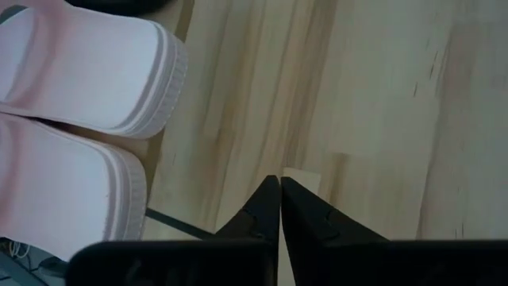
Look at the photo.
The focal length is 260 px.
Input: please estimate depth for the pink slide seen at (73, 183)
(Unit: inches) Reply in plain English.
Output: The depth is 6 inches.
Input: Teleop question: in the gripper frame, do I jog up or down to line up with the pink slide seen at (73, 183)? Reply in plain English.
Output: Shift down.
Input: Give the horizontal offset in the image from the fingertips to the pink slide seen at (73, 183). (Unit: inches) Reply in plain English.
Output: 5 inches left, approximately.
